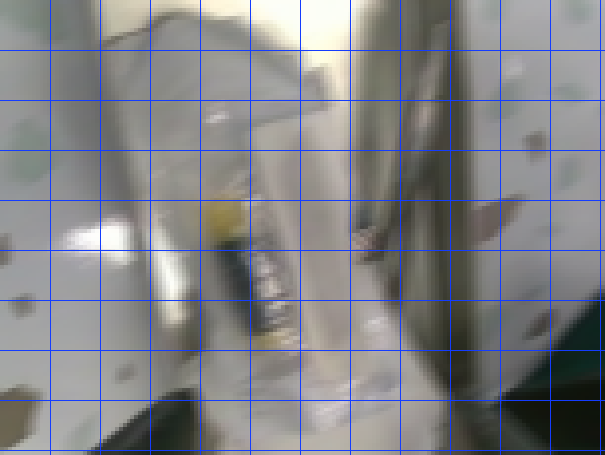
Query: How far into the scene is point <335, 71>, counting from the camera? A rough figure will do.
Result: It's roughly 8 inches from the lens.
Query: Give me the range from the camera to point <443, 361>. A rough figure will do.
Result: It's 10 inches away.
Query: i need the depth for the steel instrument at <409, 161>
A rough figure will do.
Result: Close to 8 inches.
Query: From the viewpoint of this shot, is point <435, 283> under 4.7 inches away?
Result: No
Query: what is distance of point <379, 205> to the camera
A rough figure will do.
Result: Roughly 9 inches.
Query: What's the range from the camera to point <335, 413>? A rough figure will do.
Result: That's 8 inches.
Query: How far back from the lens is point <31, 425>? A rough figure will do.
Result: About 9 inches.
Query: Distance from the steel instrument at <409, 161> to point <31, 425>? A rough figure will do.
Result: Approximately 5 inches.
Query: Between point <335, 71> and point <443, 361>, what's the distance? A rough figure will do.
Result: Around 4 inches.
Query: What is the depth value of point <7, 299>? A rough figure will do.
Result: 8 inches.
